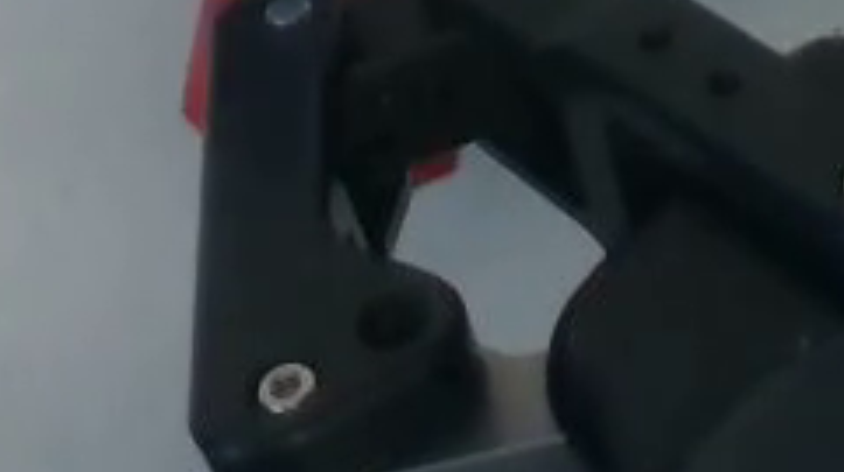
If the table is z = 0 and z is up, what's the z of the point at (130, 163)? 0.000 m
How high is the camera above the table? 0.250 m
